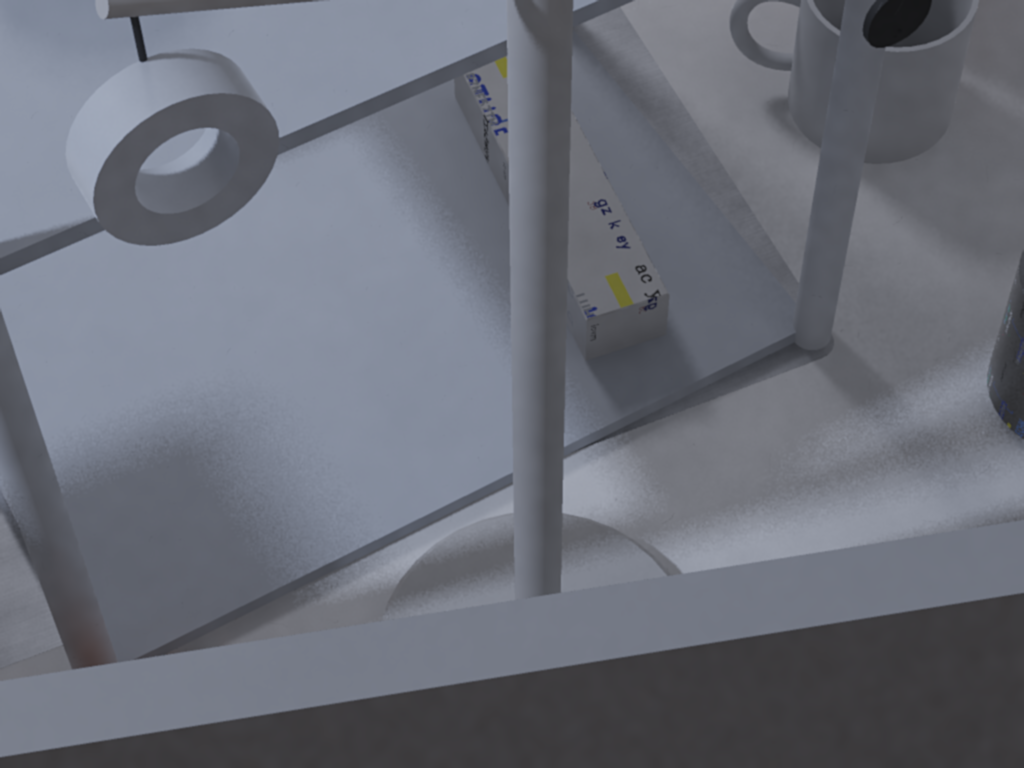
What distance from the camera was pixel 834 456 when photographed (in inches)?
43.39

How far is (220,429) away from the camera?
110.3cm

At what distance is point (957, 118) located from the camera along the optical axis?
4.026 feet

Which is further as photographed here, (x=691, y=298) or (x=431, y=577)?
(x=691, y=298)

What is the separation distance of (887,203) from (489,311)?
227mm

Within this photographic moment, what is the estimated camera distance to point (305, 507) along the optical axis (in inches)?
42.40

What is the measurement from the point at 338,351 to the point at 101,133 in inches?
20.82

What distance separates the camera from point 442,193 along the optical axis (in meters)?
1.188

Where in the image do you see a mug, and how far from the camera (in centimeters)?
(904, 81), 115.5 centimeters

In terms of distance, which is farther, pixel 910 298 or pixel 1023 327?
pixel 910 298

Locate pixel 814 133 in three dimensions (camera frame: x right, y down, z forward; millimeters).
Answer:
(165, -137, 1211)

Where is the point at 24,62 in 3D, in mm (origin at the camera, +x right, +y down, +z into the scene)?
(-183, -120, 832)

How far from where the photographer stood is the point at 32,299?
115.0cm

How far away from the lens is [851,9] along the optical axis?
941 mm

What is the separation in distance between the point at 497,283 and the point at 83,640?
0.302 metres

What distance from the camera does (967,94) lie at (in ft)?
4.058

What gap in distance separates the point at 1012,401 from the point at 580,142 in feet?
0.851

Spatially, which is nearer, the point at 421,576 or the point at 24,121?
the point at 24,121
